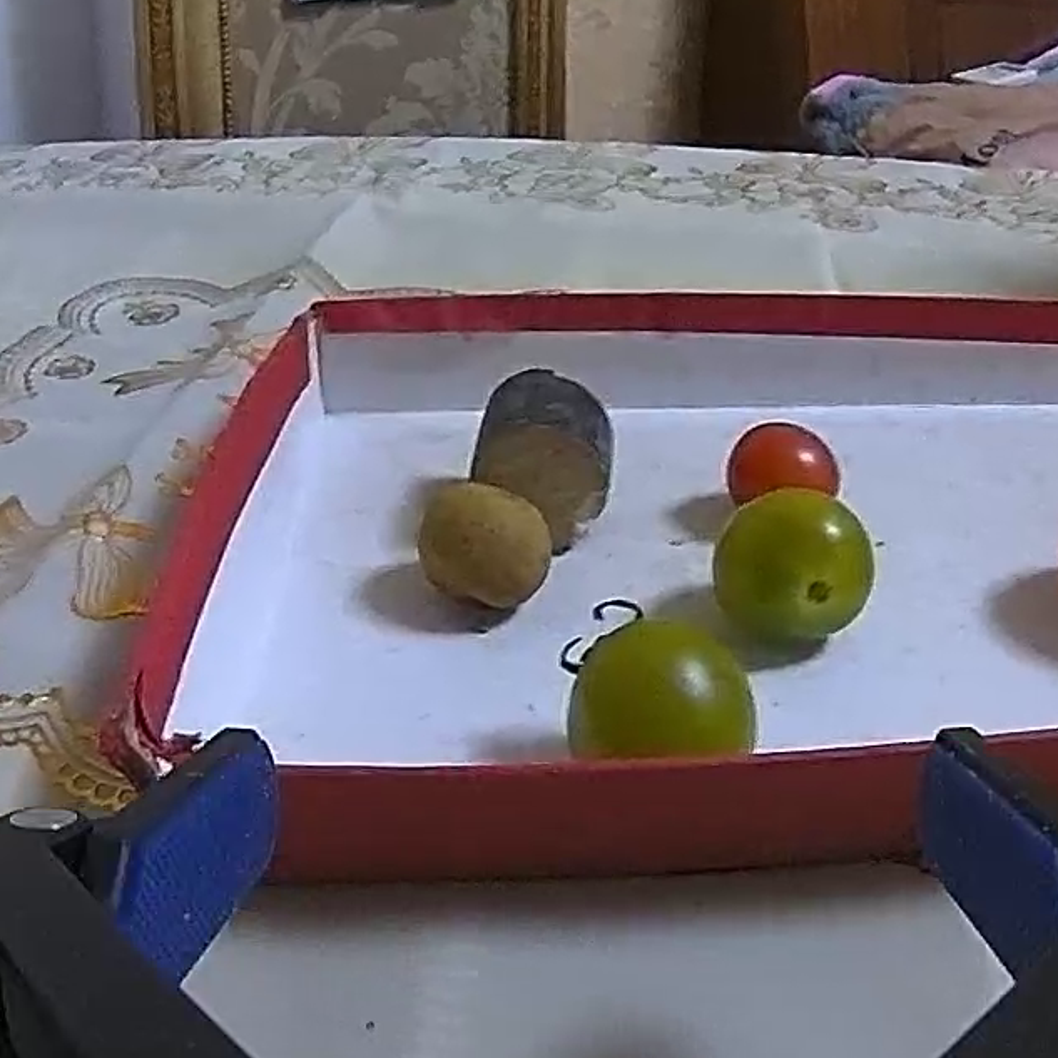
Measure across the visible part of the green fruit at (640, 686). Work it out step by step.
Physical size ≈ 3.1 cm
Edge pixels: (572, 688), (749, 684)
Size in pixels = √((749 - 572)² + (688 - 684)²) = 177 px
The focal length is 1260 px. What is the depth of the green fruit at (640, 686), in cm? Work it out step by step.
Depth = focal length × physical size / size in pixels = 1260 × 3.1 / 177 = 22.1 cm
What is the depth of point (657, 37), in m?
1.277
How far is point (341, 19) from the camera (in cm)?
99.5
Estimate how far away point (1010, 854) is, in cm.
11.0
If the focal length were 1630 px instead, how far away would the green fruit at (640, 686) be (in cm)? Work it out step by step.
Depth = focal length × physical size / size in pixels = 1630 × 3.1 / 177 = 28.5 cm
